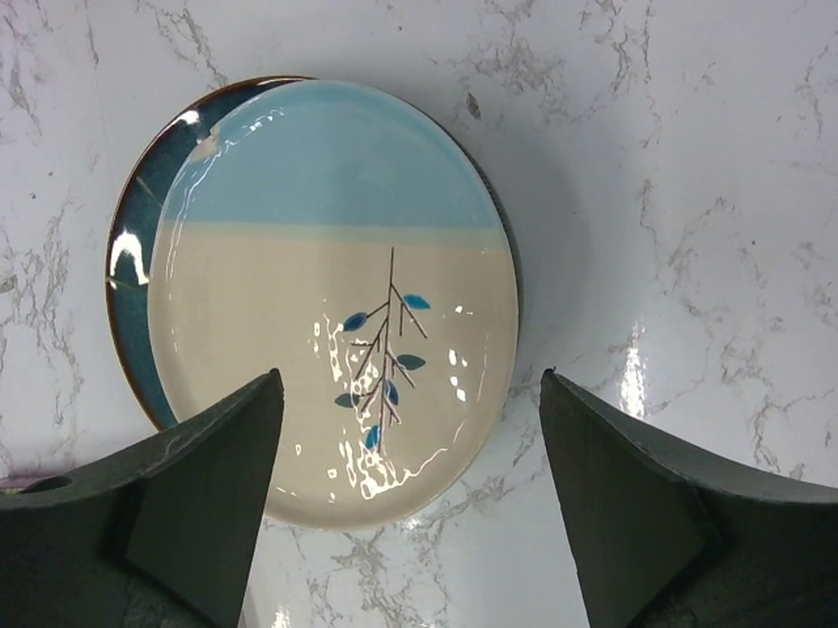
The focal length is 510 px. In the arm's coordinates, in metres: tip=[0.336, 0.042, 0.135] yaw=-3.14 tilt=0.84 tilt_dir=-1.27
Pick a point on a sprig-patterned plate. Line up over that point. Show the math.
Sprig-patterned plate: at (333, 247)
Where the gripper would land: (460, 355)
Offset right in the picture ≈ -0.061 m
Offset up in the picture ≈ 0.046 m
Picture right, in the arm's axes = (cos(yaw), sin(yaw)) = (cos(-3.14), sin(-3.14)) = (-1.000, -0.002)
Picture up, in the arm's axes = (-sin(yaw), cos(yaw)) = (0.002, -1.000)
Move = offset right × picture right + offset up × picture up = -0.061 × (-1.000, -0.002) + 0.046 × (0.002, -1.000) = (0.061, -0.046) m
Target = tip + move = (0.336, 0.042) + (0.061, -0.046) = (0.397, -0.004) m
Length of the move = √(0.061² + (-0.046)²) = 0.076 m
Lined up before the move (within 0.02 m)? 0.076 ≥ 0.02, so no
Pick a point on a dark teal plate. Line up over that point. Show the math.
Dark teal plate: at (132, 229)
Where the gripper would land: (460, 355)
Offset right in the picture ≈ -0.187 m
Offset up in the picture ≈ 0.059 m
Picture right, in the arm's axes = (cos(yaw), sin(yaw)) = (cos(-3.14), sin(-3.14)) = (-1.000, -0.002)
Picture up, in the arm's axes = (-sin(yaw), cos(yaw)) = (0.002, -1.000)
Move = offset right × picture right + offset up × picture up = -0.187 × (-1.000, -0.002) + 0.059 × (0.002, -1.000) = (0.187, -0.059) m
Target = tip + move = (0.336, 0.042) + (0.187, -0.059) = (0.523, -0.017) m
Length of the move = √(0.187² + (-0.059)²) = 0.196 m
Lined up before the move (within 0.02 m)? 0.196 ≥ 0.02, so no
